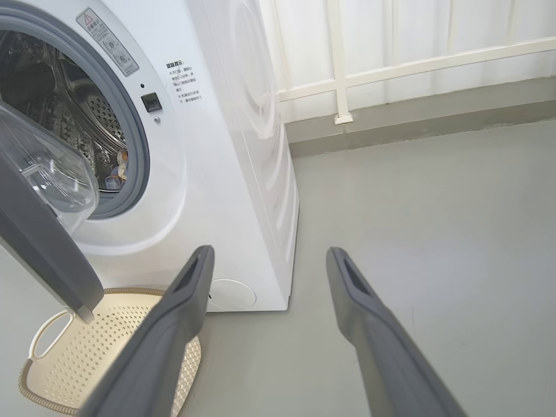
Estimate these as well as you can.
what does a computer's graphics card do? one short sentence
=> it processes and renders the images shown on the screen.
camera to the machine @ (215, 144) distance pls
Measure in metres.
=> 0.369 m.
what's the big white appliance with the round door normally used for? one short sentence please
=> it's normally used for washing clothes.
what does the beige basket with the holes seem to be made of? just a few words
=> beige plastic
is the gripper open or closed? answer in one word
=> open
Is distance camera to the white railing @ (418, 69) smaller than 2 m?
=> Yes.
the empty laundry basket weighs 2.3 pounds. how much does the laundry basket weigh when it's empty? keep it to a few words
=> 2.3 pounds
